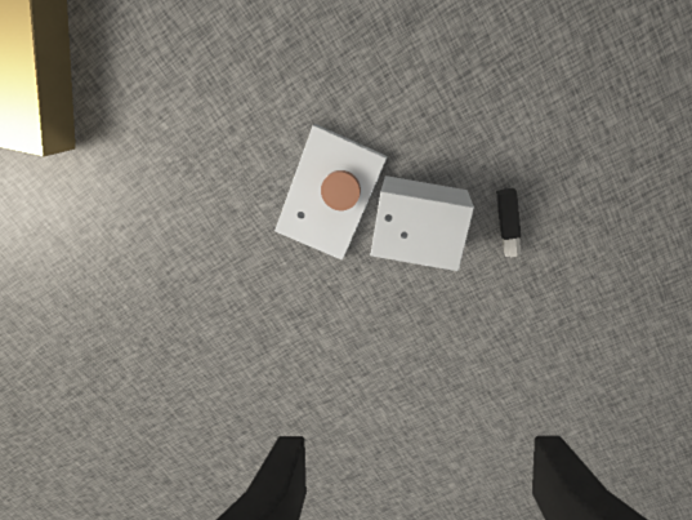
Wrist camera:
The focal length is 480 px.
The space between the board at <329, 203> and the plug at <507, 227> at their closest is 8.5 cm.
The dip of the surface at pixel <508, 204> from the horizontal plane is 2 degrees.
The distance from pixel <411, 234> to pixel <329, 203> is 7.1 cm.
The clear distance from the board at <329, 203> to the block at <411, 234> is 0.4 cm.
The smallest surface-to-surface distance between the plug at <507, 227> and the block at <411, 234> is 2.1 cm.
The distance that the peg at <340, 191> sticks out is 0.8 cm.
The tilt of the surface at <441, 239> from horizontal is 0 degrees.
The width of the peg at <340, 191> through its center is 2.9 cm.
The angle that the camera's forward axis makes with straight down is 23 degrees.
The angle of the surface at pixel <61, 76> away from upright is 0 degrees.
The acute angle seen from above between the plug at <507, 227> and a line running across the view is 77 degrees.
